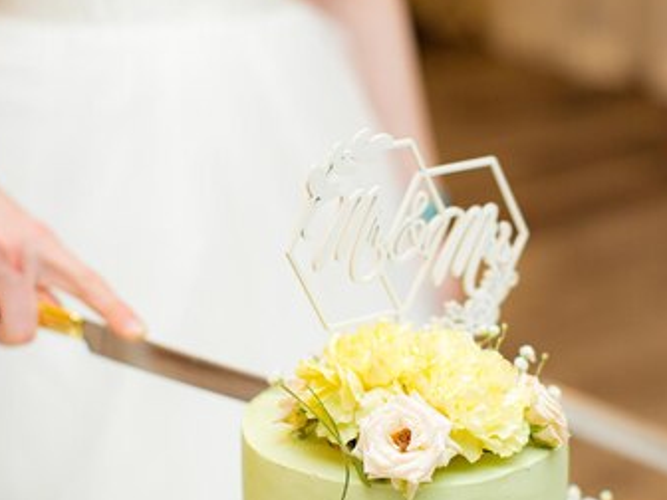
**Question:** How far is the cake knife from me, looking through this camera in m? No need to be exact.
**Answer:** The cake knife lies at roughly 1.6 m from the camera.

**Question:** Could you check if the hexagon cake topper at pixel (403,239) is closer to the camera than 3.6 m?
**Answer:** yes

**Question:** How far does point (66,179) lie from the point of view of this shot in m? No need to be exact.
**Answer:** Point (66,179) lies at roughly 2.1 m from the camera.

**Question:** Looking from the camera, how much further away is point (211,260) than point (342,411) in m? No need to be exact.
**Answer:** The depth gap between point (342,411) and the farther point (211,260) is 0.7 m.

